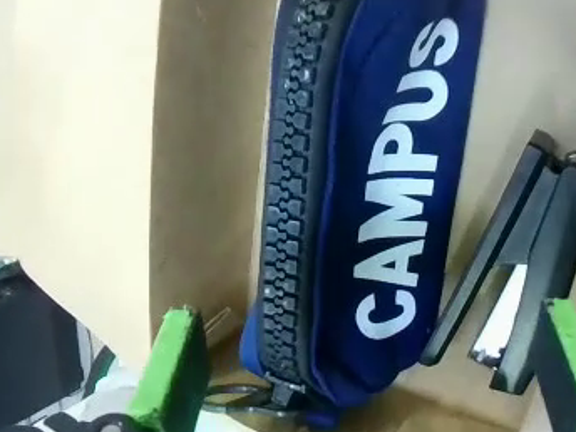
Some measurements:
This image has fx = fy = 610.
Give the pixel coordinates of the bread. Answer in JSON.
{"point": null}
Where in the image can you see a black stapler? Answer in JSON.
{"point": [526, 252]}
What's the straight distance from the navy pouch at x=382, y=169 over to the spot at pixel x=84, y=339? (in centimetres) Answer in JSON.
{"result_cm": 213.1}
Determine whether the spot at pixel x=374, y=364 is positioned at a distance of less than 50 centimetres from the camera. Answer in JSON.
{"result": true}
